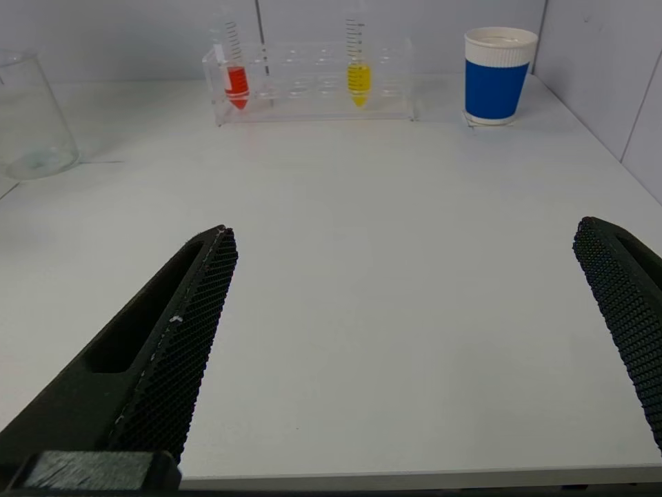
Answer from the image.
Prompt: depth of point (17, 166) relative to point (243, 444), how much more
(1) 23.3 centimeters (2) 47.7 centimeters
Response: 1

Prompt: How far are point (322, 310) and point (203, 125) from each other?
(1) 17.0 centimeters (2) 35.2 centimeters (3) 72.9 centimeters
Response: 2

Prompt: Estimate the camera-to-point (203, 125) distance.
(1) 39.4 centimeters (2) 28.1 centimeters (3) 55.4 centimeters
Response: 3

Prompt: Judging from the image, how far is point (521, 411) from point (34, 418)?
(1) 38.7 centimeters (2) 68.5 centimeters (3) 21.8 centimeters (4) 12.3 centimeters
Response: 3

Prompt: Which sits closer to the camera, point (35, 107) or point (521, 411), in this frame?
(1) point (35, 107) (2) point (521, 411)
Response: 2

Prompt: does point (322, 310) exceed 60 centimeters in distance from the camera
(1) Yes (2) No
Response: 2

